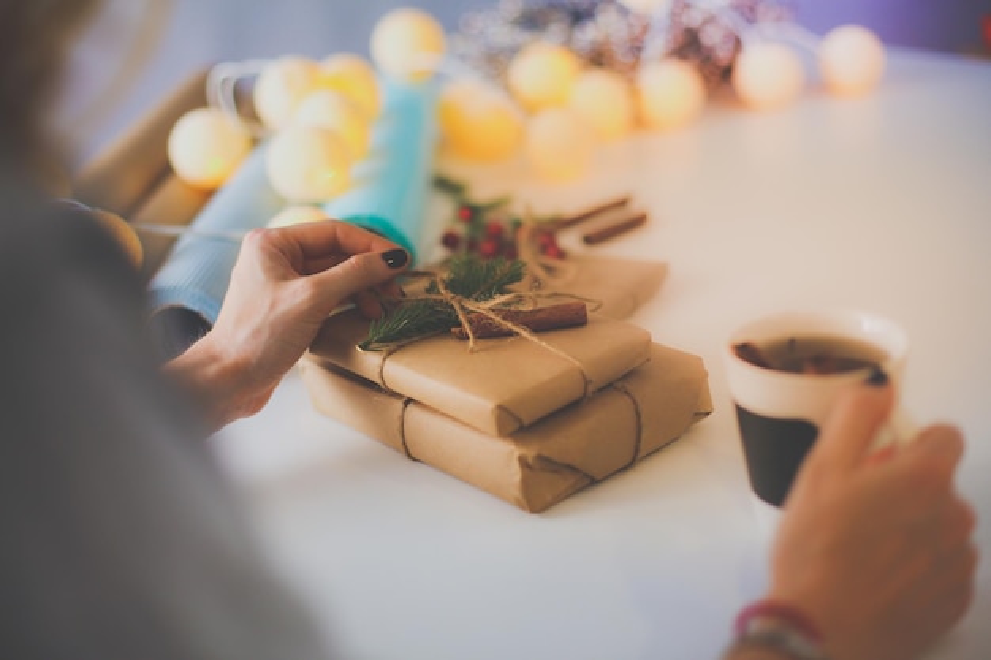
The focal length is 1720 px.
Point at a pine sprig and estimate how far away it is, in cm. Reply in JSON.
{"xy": [439, 311], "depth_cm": 94.4}
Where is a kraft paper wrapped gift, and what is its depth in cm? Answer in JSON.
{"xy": [537, 445], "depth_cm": 87.2}
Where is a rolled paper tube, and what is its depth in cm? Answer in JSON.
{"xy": [208, 257], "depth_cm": 109.8}
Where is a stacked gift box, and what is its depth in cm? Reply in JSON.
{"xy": [513, 401], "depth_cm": 86.1}
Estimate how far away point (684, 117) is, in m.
1.503
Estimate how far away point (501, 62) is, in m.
1.569
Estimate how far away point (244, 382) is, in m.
0.952
